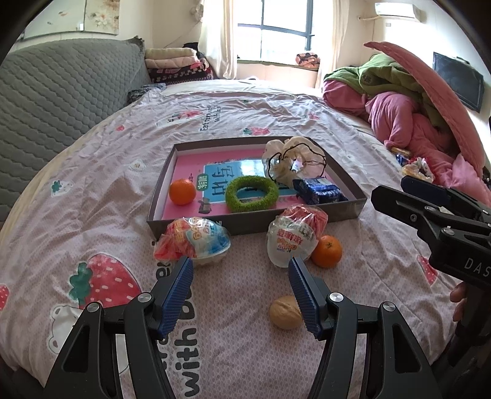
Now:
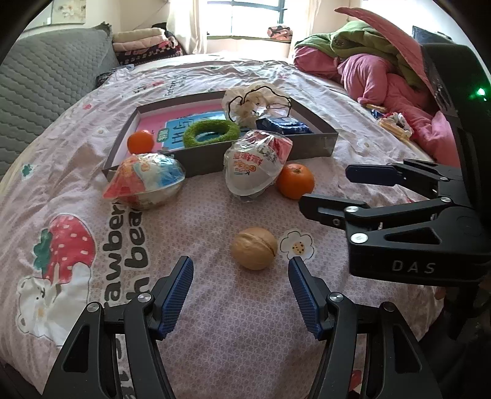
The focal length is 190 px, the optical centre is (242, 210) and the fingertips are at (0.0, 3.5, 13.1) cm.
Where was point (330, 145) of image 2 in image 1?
[358, 209]
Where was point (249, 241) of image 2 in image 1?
[286, 309]
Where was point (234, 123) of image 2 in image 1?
[273, 181]
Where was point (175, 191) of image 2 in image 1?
[222, 257]
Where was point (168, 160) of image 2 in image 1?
[217, 227]
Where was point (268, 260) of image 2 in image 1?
[298, 323]
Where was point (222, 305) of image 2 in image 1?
[258, 355]
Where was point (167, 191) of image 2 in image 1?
[215, 258]
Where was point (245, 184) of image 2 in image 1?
[285, 258]
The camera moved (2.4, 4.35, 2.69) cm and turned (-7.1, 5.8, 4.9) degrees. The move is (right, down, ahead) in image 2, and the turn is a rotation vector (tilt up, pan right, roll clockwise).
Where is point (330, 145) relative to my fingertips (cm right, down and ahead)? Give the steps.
Same point in image 1: (358, 209)
Lens distortion: too large to triangulate
Depth by eye ≈ 23.2 cm
Right of the camera ≈ 12.1 cm
Down from the camera ≈ -9.0 cm
Offset = (right, down, depth) − fingertips = (12.1, -9.0, 23.2) − (0.0, 3.5, 13.1) = (12.1, -12.5, 10.1) cm
Between the fingers? no
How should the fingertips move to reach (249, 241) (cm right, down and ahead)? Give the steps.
Same point in image 1: (286, 309)
Lens distortion: too large to triangulate
Depth by eye ≈ 13.3 cm
Right of the camera = (x − centre x) × depth ÷ focal length = (249 − 242) × 13.3 ÷ 190 = 0.5 cm
Down from the camera = (y − centre y) × depth ÷ focal length = (241 − 210) × 13.3 ÷ 190 = 2.2 cm
Offset = (right, down, depth) − fingertips = (0.5, 2.2, 13.3) − (0.0, 3.5, 13.1) = (0.5, -1.3, 0.2) cm
Between the fingers? maybe
